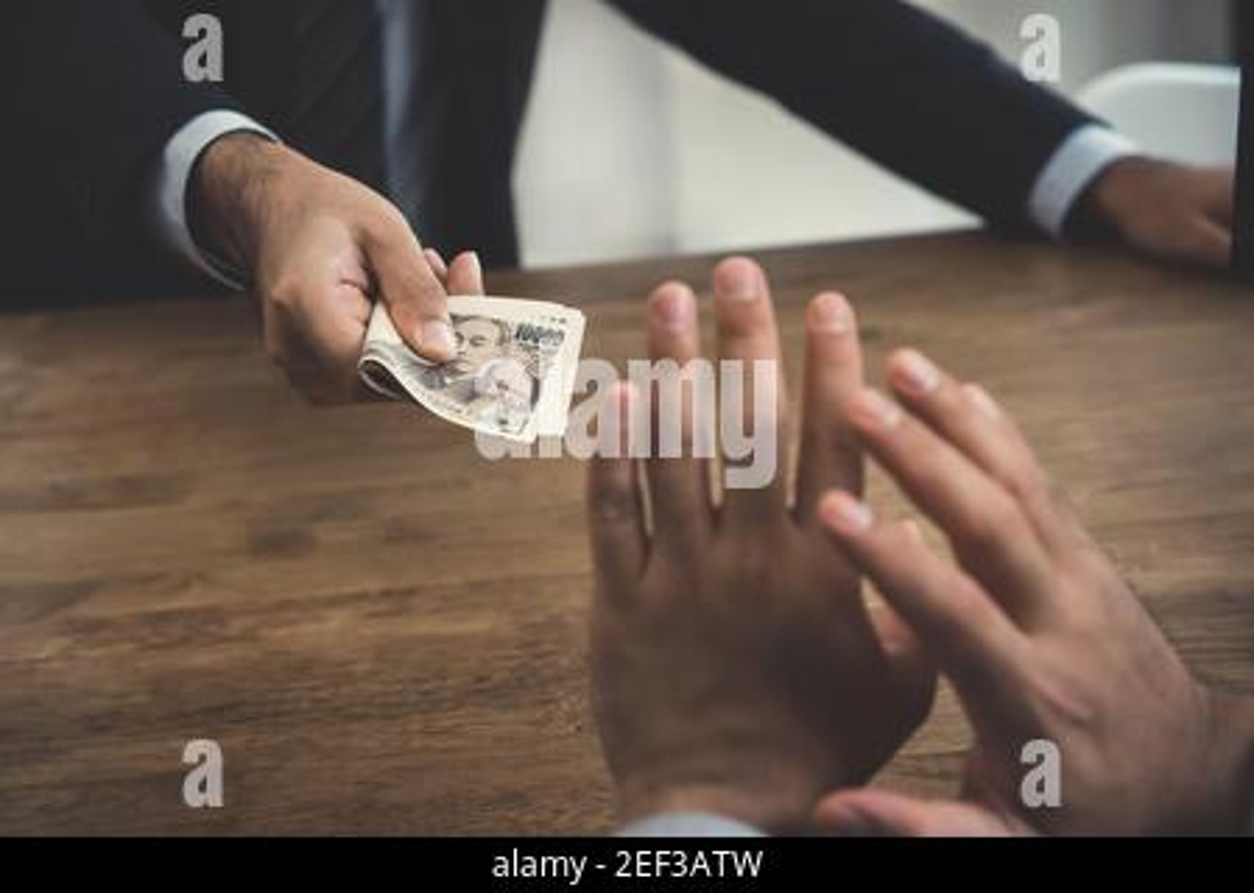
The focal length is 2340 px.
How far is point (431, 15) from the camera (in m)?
1.380
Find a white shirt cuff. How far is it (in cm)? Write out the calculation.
Position in the image: (180, 179)
Endpoints: (185, 260), (205, 113)
Apparent size = √((205 - 185)² + (260 - 113)²) = 148 px
Real size ≈ 7.0 cm
Distance = focal length · real size / apparent size = 2340 · 7.0 / 148 = 110.7 cm
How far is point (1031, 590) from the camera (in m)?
0.726
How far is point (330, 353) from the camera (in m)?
0.967
